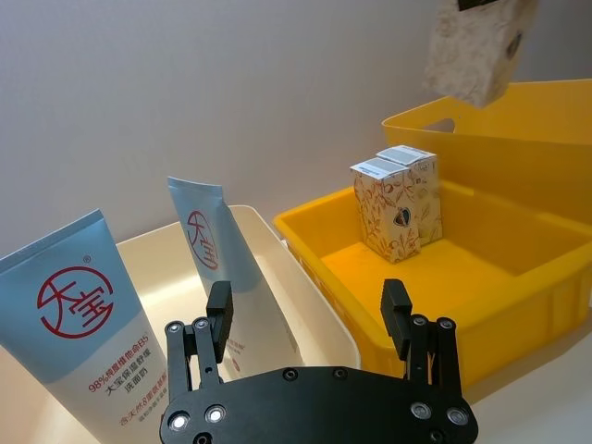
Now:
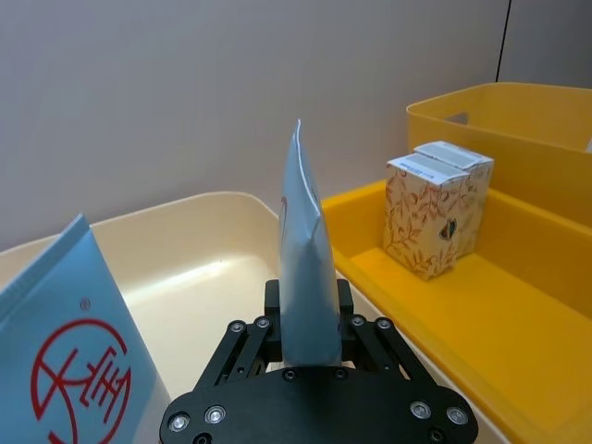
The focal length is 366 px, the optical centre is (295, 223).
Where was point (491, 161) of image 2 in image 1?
[434, 156]
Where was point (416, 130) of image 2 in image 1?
[391, 139]
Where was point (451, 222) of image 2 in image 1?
[403, 210]
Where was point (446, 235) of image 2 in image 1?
[401, 222]
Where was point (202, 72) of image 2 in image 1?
[204, 117]
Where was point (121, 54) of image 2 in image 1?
[144, 113]
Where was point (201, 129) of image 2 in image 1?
[208, 159]
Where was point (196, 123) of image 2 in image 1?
[204, 156]
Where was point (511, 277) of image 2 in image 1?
[470, 255]
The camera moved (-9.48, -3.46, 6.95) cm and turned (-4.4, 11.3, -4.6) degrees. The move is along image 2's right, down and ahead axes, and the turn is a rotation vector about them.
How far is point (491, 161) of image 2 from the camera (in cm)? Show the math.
In image 1: (434, 156)
Lens distortion: small
With the camera's turn undone = (434, 156) rotated by (4.4, -11.3, 4.6) degrees = (363, 139)
Disparity in x = 363 - 491 = -128 px
Pixels from centre = 363 - 295 = 68 px
Depth = (focal length · move right - pixels from centre · move ahead) / disparity = (366 · (-9.48) - 68 · 6.95) / (-128) = (-3469.68 - 472.6) / (-128) = -3942.28 / (-128) = 30.8 cm
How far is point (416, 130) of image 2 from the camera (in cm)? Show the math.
In image 1: (391, 139)
Lens distortion: small
With the camera's turn undone = (391, 139) rotated by (4.4, -11.3, 4.6) degrees = (325, 117)
Disparity in x = 325 - 416 = -91 px
Pixels from centre = 325 - 295 = 30 px
Depth = (focal length · move right - pixels from centre · move ahead) / disparity = (366 · (-9.48) - 30 · 6.95) / (-91) = (-3469.68 - 208.5) / (-91) = -3678.18 / (-91) = 40.4 cm
